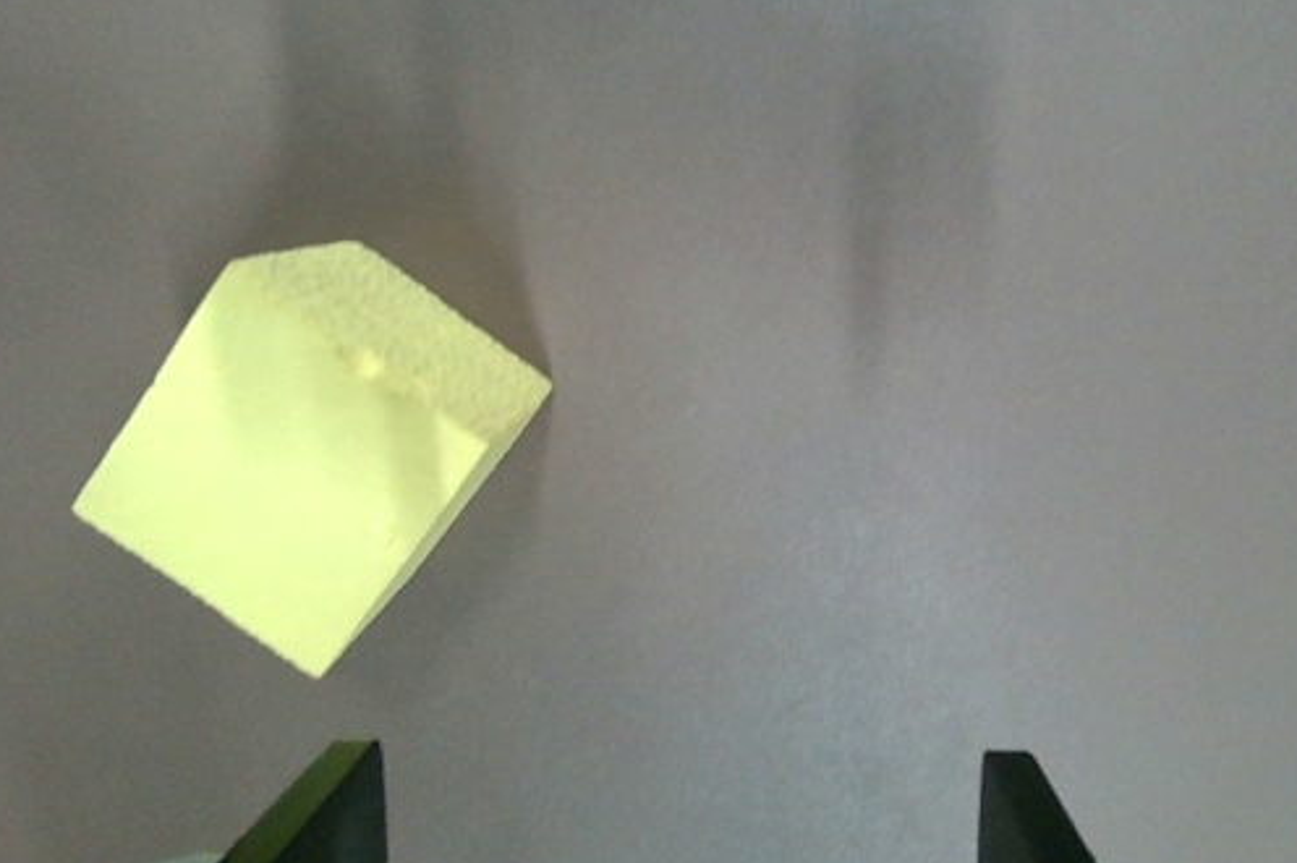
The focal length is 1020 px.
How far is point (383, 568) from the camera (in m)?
0.200
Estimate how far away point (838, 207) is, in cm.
23.7
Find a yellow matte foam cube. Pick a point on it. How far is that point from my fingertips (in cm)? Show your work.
Where the fingertips would meet: at (684, 802), depth ≈ 16.4 cm
Yellow matte foam cube: at (325, 414), depth ≈ 19.3 cm
Forward = object depth - fingertip depth = 19.3 - 16.4 = 2.9 cm
Right of the fingertips ≈ -7.0 cm
Down from the fingertips ≈ -6.3 cm
Straight-line distance = sqrt(forward^2 + right^2 + down^2) = sqrt(2.9^2 + (-7.0)^2 + (-6.3)^2) = 9.9 cm
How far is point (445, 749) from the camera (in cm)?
27.6
